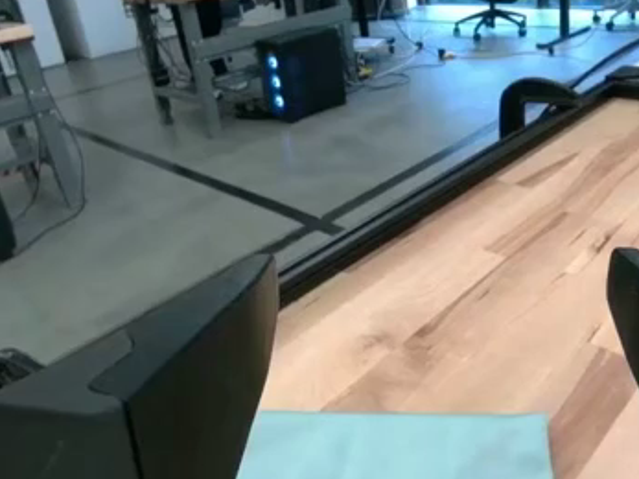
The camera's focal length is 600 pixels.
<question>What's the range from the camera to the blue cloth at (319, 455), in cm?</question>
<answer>29.9</answer>
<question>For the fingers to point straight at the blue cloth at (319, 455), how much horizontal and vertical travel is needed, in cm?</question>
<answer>left 4.4, then down 18.1</answer>
